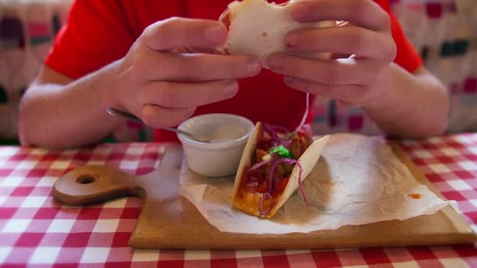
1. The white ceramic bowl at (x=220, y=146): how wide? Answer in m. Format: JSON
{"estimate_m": 0.093}
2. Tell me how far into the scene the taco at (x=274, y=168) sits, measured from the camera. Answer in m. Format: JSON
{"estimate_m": 0.763}
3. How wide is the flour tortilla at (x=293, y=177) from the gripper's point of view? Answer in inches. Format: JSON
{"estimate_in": 5.3}
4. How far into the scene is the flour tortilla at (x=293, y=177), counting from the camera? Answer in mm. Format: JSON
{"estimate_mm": 736}
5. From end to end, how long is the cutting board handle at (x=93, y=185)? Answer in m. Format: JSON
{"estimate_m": 0.101}
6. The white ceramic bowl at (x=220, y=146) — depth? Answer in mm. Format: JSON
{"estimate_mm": 777}
